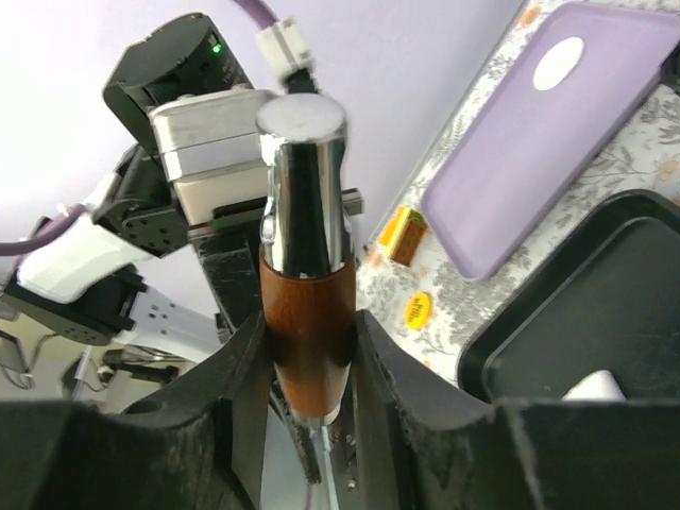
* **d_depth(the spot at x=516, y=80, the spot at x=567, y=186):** 5.6 in
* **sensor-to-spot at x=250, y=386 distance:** 3.4 in
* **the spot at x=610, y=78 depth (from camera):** 18.4 in
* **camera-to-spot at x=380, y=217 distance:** 35.4 in
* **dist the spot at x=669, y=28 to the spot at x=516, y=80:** 7.6 in
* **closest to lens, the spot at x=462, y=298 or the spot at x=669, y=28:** The spot at x=669, y=28
